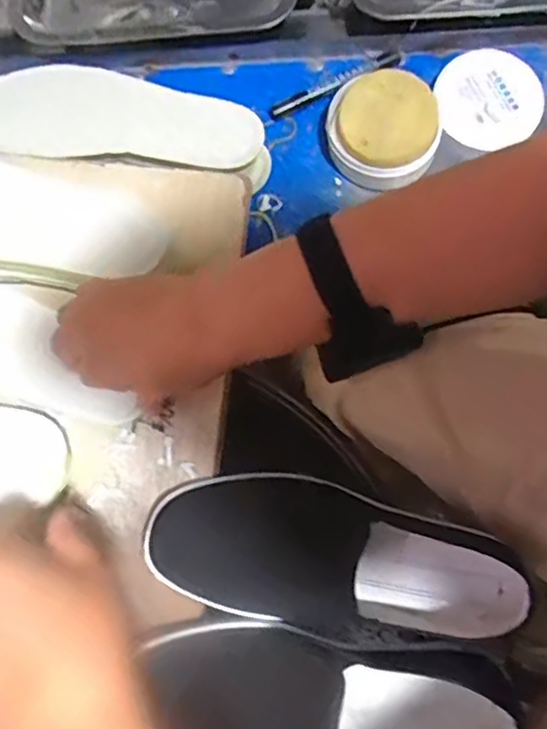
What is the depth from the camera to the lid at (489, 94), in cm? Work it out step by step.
Opposite edges: (433, 94), (544, 94)
Physical span across the line of sight: about 10.7 cm
Span in pixels = 544 - 433 = 111 px
Focal length: about 600 px
Distance from the camera = focal length * physical span / span in pixels = 600 * 10.7 / 111 = 57.8 cm
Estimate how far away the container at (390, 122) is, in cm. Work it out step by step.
Opposite edges: (384, 68), (384, 191)
Physical span across the line of sight: about 11.5 cm
Span in pixels = 191 - 68 = 123 px
Distance from the camera = focal length * physical span / span in pixels = 600 * 11.5 / 123 = 56.1 cm
